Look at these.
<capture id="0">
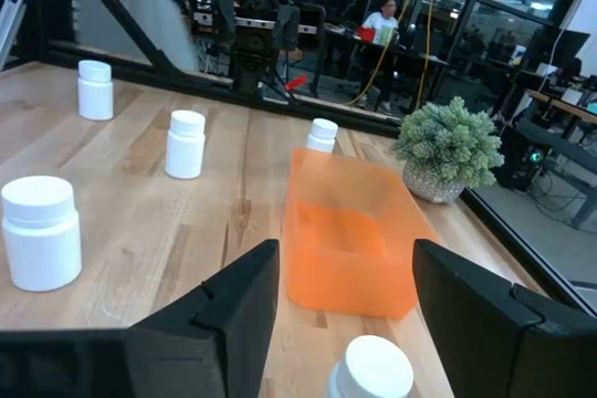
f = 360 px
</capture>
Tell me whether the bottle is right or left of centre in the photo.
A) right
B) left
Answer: B)
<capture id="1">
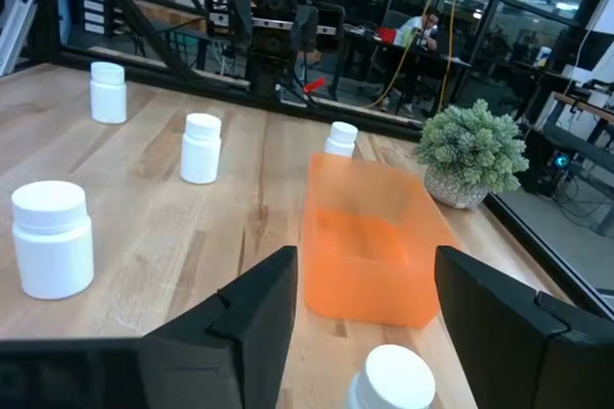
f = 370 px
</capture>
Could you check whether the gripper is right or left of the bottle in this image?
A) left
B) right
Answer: B)
